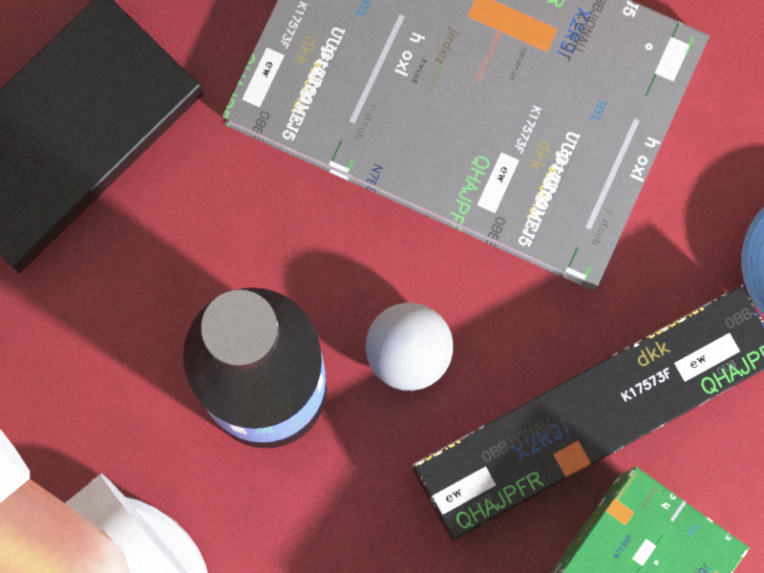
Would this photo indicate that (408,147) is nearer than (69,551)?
No

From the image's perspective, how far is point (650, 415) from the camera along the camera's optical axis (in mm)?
1059

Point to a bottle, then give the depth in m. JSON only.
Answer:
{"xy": [257, 367], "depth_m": 0.890}

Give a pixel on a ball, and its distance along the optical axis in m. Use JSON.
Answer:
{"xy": [409, 346], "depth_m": 1.059}

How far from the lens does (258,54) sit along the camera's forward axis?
110.4 cm

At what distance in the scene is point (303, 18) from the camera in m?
1.11

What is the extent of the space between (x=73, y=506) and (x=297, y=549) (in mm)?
153

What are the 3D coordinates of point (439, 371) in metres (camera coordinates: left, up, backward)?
(-0.028, -0.041, -1.070)

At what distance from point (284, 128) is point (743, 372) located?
10.08 inches

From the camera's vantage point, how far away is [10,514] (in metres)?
0.74

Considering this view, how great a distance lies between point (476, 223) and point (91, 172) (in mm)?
192

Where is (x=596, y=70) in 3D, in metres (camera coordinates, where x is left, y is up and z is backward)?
(-0.107, 0.108, -1.104)

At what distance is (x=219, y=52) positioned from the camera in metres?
1.12

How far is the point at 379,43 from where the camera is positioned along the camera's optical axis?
1.11 metres

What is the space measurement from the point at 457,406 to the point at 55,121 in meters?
0.24

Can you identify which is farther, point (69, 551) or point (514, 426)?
point (514, 426)

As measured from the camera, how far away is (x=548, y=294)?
110.6 cm

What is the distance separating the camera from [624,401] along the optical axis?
3.477 ft
